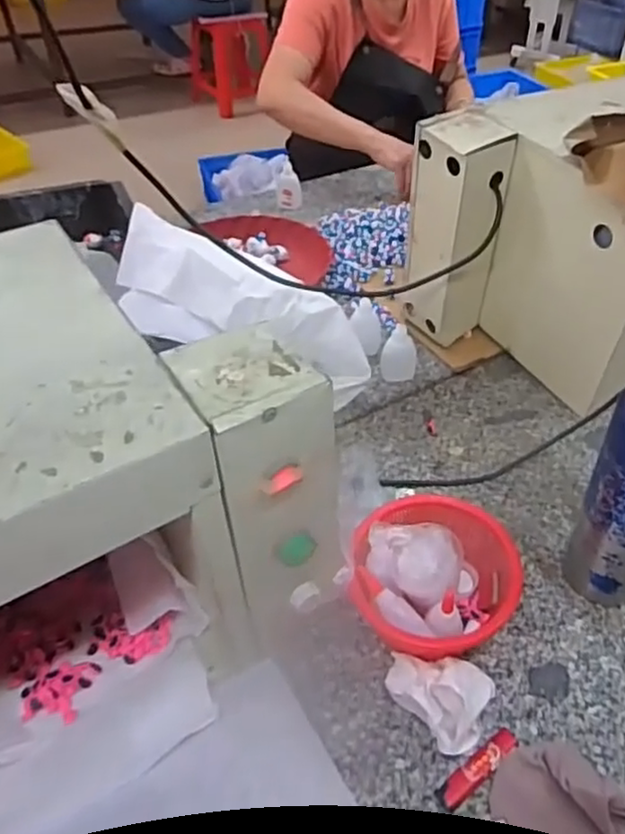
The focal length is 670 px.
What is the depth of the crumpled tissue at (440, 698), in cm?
53.9
